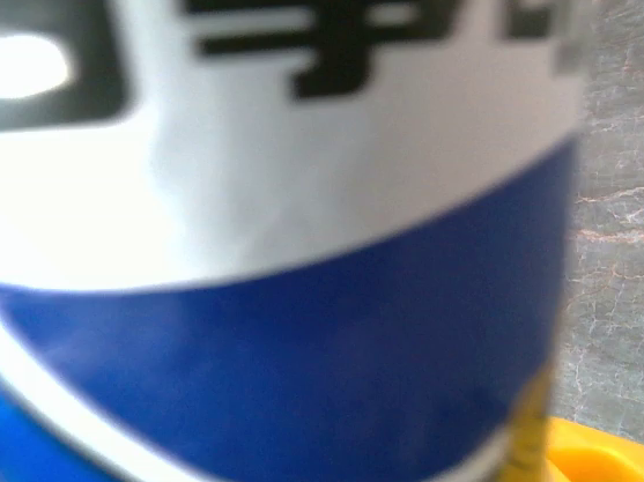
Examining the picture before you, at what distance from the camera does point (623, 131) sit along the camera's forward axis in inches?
13.19

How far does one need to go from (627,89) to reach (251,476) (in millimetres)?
422

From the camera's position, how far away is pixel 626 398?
0.24 m

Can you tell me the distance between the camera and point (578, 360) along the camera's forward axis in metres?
0.26

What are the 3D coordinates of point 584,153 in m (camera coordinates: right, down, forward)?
(0.202, -0.068, 0.346)

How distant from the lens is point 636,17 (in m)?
0.40

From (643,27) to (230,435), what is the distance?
48.5 cm

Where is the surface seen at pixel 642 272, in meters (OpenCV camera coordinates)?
(0.194, 0.019, 0.270)

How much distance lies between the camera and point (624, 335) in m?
0.26

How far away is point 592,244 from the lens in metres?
0.30

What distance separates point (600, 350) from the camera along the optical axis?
0.26 meters

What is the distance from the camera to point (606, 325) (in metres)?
0.27

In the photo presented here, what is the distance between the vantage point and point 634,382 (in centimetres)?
23.9

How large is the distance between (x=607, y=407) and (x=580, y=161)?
18.7cm

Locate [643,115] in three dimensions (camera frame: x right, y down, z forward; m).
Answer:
(0.238, -0.093, 0.333)
